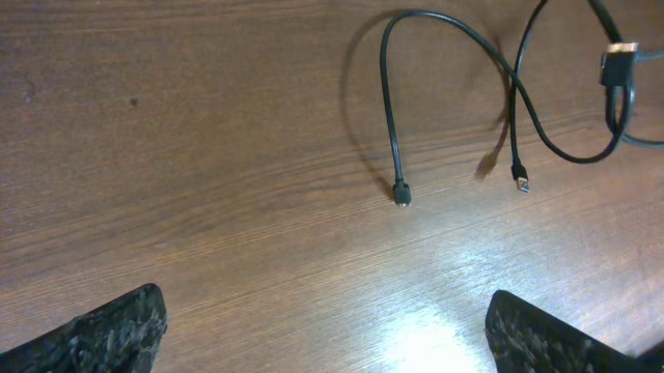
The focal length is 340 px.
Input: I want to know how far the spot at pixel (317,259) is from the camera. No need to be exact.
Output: roughly 31 centimeters
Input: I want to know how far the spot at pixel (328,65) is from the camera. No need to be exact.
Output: roughly 32 centimeters
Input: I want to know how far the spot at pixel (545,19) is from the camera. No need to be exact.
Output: roughly 41 centimeters
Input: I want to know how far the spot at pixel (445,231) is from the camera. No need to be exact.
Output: roughly 35 centimeters
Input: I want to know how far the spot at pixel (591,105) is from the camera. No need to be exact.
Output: roughly 43 centimeters
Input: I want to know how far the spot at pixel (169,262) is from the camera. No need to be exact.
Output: roughly 27 centimeters
